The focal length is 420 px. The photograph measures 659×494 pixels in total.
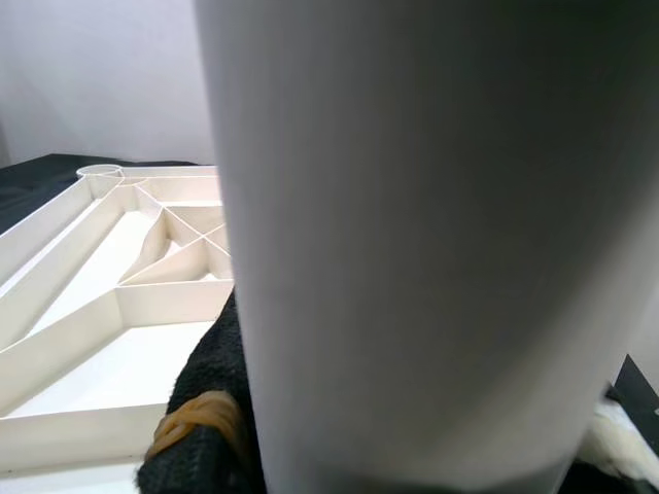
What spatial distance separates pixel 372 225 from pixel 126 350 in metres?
0.281

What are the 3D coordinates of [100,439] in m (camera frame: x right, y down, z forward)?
(-0.108, 0.094, 0.196)

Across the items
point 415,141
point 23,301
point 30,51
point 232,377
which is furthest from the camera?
point 30,51

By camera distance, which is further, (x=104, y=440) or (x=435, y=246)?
(x=104, y=440)

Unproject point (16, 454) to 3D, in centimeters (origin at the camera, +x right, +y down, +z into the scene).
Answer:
(-14.3, 9.7, 19.0)

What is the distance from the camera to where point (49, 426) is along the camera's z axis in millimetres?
194

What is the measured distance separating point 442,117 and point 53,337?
0.296 m

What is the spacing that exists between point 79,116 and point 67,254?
1.731 ft

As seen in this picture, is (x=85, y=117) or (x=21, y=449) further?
(x=85, y=117)

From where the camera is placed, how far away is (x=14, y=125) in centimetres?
80.3

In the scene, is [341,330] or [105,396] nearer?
[341,330]

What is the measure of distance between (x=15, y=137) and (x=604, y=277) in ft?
3.345

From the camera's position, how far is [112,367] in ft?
0.861

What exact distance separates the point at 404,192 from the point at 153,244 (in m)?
0.395

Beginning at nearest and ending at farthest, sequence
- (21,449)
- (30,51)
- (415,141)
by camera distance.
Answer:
(415,141) → (21,449) → (30,51)

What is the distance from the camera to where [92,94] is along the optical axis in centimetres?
74.8

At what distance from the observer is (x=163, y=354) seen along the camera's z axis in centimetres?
28.0

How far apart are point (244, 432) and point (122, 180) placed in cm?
52.8

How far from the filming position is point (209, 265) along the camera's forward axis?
373 mm

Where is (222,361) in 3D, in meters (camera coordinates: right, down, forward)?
(-0.018, 0.020, 0.069)

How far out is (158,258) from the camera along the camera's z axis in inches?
15.24

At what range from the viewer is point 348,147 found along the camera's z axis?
4.5 centimetres

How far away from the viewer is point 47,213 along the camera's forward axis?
41.5 centimetres
